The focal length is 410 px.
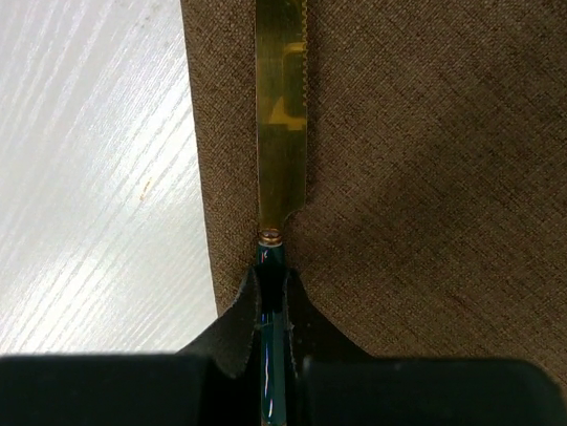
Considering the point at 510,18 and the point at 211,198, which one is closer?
the point at 510,18

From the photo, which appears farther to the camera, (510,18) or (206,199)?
(206,199)

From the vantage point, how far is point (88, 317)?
0.183 metres

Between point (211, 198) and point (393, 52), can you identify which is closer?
point (393, 52)

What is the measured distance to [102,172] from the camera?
0.520 feet

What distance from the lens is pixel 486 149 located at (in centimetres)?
13.1

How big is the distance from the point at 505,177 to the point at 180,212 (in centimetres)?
11.5

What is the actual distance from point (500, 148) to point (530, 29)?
0.114 feet

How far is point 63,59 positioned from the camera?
147mm

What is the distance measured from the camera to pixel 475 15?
119 millimetres

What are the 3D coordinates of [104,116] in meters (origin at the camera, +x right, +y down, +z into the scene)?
(-0.067, -0.036, 0.151)

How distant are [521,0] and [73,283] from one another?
0.195 m

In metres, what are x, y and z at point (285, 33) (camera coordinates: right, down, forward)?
(0.001, -0.053, 0.121)

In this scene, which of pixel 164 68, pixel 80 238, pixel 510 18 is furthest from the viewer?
pixel 80 238

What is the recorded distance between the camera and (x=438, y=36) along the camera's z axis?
0.402ft

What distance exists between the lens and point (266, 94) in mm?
127

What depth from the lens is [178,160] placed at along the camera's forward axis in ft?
0.496

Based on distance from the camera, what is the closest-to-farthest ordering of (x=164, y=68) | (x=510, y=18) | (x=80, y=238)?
(x=510, y=18), (x=164, y=68), (x=80, y=238)

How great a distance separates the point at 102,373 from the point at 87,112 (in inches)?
5.59

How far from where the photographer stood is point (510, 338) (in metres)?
0.149

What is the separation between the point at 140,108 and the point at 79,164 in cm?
3.6

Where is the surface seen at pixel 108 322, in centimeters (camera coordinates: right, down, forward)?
(-7.8, 4.9, 18.2)

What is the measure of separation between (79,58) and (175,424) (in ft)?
0.494
